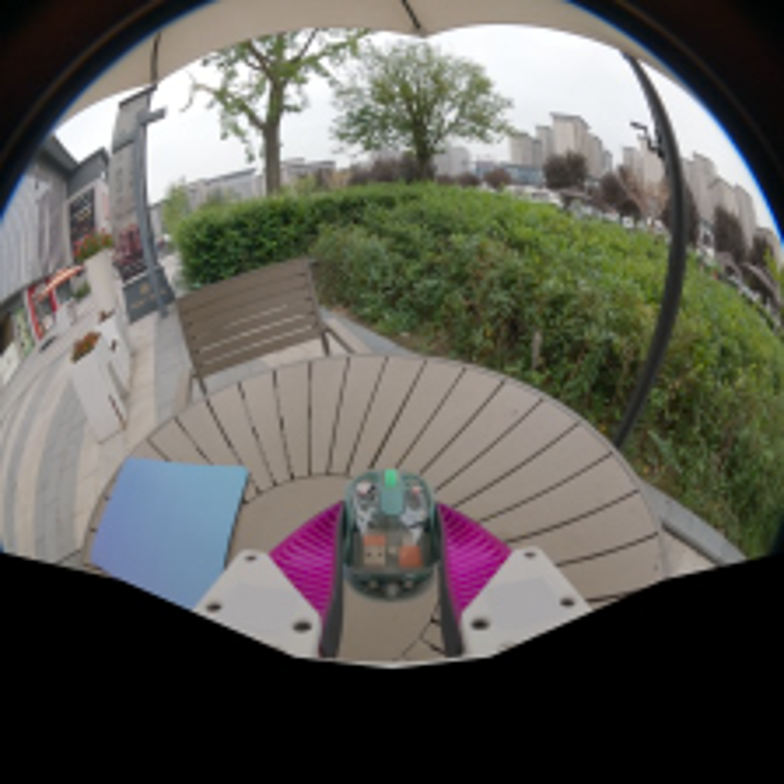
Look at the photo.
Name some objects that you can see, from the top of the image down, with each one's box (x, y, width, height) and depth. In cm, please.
1. green tree: [161, 178, 31, 60], 329.4 cm
2. green tree: [200, 189, 34, 21], 365.6 cm
3. brown slatted chair: [175, 259, 175, 151], 93.5 cm

